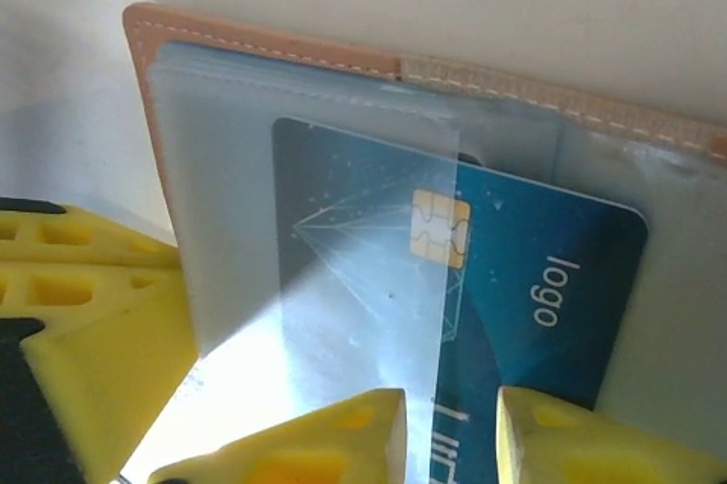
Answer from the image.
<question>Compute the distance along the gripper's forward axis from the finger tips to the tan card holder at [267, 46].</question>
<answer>2.9 cm</answer>
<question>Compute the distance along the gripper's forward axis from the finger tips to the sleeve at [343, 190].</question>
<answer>1.2 cm</answer>
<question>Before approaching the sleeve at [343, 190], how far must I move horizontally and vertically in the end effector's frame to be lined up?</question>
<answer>left 1.7 cm and up 3.4 cm</answer>
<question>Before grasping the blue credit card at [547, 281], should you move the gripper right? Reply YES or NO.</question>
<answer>YES</answer>
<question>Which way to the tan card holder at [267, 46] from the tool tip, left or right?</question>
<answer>left</answer>
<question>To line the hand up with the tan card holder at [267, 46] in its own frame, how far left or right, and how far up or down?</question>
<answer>left 3.1 cm and up 5.2 cm</answer>
